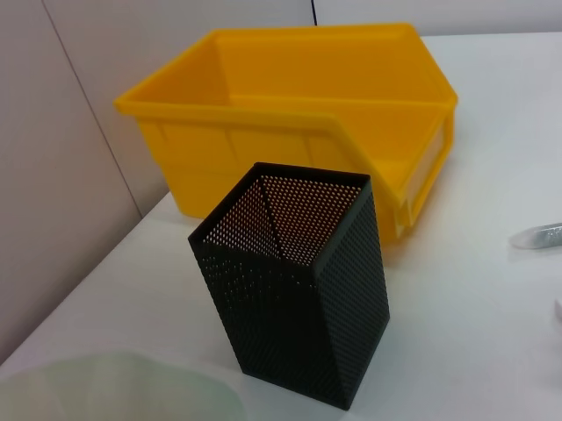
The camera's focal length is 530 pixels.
So which is further, the pen holder or the yellow trash can? Answer: The yellow trash can.
To grasp the pen holder, what opening width is needed? Measure in m. Answer: Around 0.098 m.
